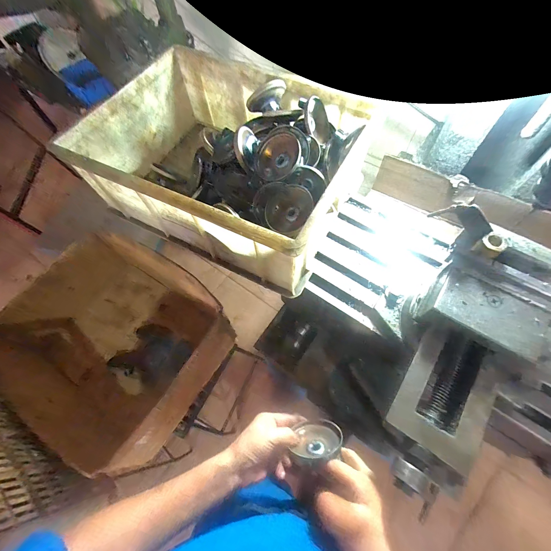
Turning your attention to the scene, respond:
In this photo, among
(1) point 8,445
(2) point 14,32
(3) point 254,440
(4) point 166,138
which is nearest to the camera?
(3) point 254,440

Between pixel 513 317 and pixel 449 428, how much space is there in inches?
6.05

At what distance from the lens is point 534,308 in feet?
1.070

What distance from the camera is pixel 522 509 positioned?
3.421 feet

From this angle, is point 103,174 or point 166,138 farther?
point 166,138

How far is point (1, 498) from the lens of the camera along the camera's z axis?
392mm

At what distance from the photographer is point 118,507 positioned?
0.307m

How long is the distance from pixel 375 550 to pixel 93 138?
0.714 meters

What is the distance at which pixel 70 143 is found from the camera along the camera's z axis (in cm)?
46.2

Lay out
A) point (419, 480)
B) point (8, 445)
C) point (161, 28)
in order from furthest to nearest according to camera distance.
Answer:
1. point (161, 28)
2. point (8, 445)
3. point (419, 480)

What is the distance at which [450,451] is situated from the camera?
0.292 metres

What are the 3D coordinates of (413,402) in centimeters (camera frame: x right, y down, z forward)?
(16.1, 14.8, 31.4)

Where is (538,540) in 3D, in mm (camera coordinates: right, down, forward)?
(980, 987, 1002)

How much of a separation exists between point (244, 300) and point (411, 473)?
4.076ft

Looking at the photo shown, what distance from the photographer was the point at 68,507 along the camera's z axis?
461 mm

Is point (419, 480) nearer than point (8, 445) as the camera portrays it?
Yes

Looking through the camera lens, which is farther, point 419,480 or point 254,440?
point 254,440

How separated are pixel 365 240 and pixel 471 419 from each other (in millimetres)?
325

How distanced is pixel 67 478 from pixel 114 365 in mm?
226

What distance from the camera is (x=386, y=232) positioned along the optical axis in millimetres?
536

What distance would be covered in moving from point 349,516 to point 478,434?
167mm

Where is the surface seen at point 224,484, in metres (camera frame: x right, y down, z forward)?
(-0.064, 0.262, 0.338)

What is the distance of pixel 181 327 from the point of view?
0.764m
